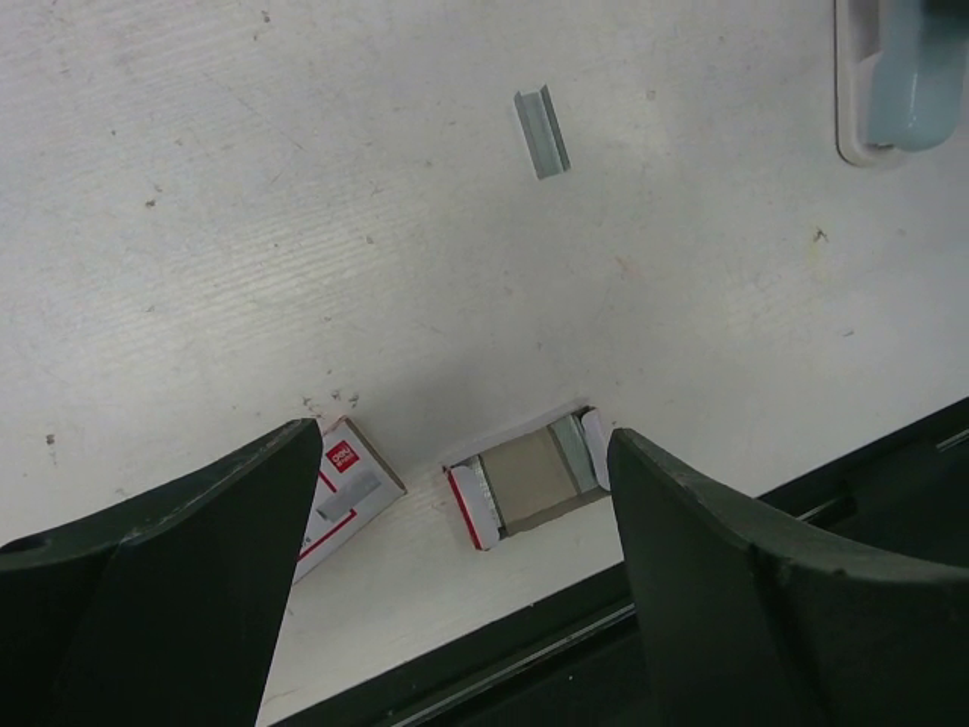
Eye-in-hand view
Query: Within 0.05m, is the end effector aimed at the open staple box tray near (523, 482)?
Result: nope
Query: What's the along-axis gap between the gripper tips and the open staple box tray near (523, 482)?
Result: around 4.2cm
